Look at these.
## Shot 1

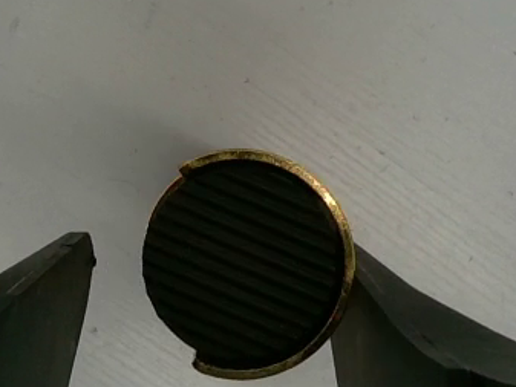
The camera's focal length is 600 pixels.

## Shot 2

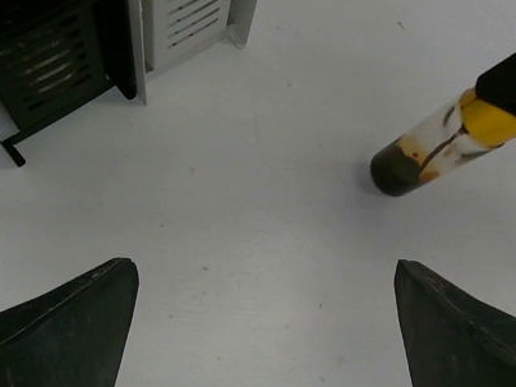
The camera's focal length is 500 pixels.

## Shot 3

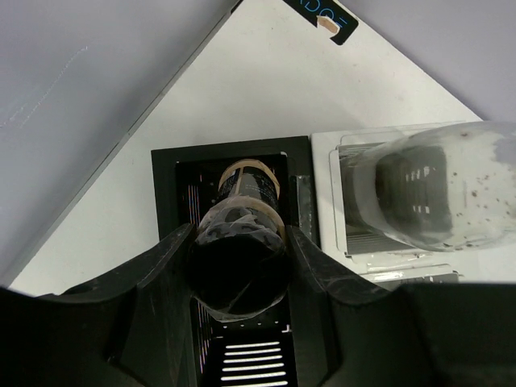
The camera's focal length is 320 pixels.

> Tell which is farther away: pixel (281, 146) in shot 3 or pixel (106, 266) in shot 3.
Pixel (106, 266) in shot 3.
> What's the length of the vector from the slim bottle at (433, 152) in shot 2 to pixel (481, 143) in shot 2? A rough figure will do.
4 cm.
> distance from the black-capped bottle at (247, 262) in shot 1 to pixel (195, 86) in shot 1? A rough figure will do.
17 cm.
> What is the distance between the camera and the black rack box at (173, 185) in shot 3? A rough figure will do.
21 cm.
